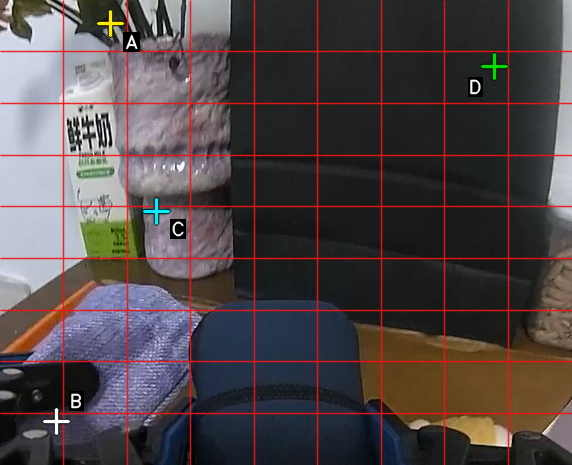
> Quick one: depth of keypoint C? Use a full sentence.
The z-distance from the camera to keypoint C is 17 inches.
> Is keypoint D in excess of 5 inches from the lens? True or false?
True.
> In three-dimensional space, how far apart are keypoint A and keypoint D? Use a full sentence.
Keypoint A and keypoint D are 13 inches apart.
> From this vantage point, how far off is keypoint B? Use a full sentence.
In this image, the depth of keypoint B is roughly 6 inches.
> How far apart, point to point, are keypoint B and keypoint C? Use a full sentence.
The distance separating keypoint B and keypoint C is roughly 12 inches.
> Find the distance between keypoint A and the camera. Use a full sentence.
The range from the camera to keypoint A is 14 inches.
